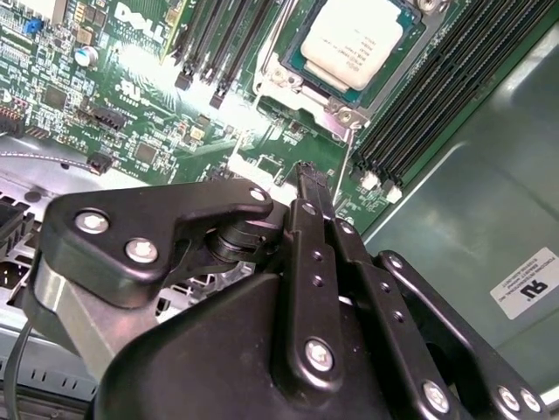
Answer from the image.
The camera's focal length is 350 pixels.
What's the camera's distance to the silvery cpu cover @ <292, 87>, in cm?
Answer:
19.5 centimetres
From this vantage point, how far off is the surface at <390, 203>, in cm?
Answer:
24.5 centimetres
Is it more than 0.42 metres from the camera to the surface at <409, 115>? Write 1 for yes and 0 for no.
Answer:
0
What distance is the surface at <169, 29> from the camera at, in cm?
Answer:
18.2 centimetres
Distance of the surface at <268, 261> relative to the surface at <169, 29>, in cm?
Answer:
13.9 centimetres
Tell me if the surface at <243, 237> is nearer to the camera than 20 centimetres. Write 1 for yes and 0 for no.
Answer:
1
